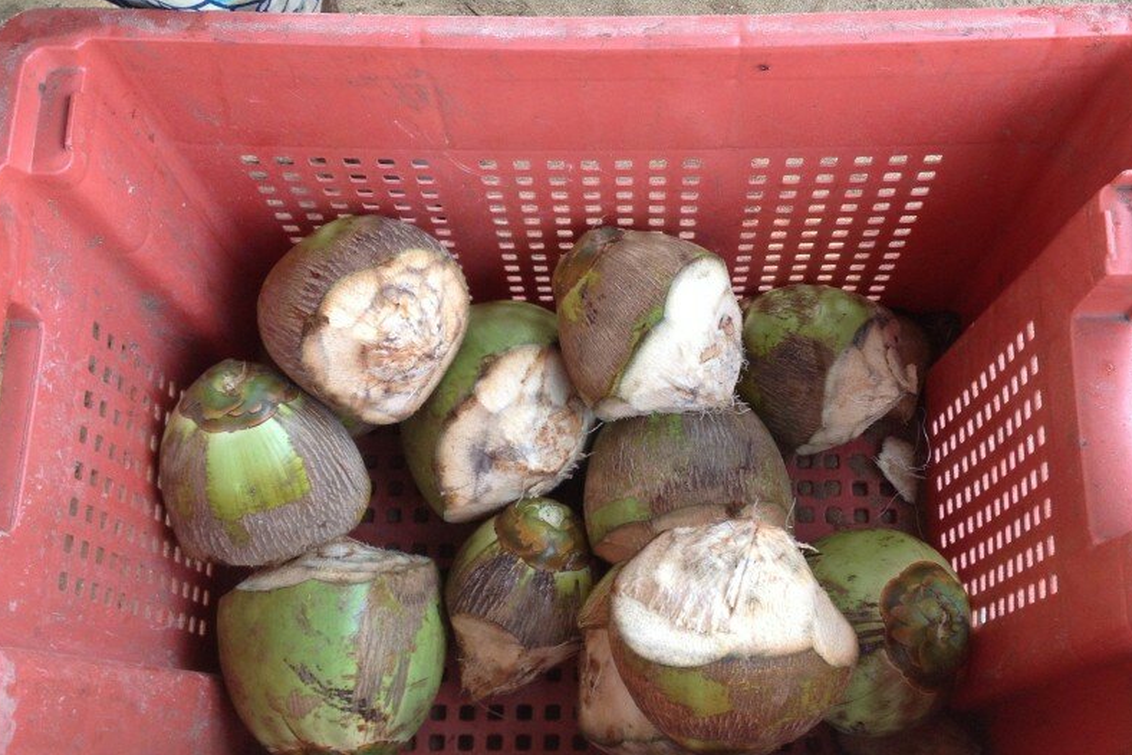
Quick one: depth of pixel (188, 427)?
39.6 inches.
Give the depth of pixel (989, 168) relative to the camera.
40.8 inches.
Which is farther out, the coconut at pixel (727, 637) or pixel (497, 453)?
Pixel (497, 453).
the depth at pixel (688, 55)?
36.4 inches.
For the log: distance between pixel (188, 427) and the coconut at pixel (727, 637)?
15.5 inches.
How far are pixel (989, 168) and pixel (497, 453) from each other?
15.8 inches.
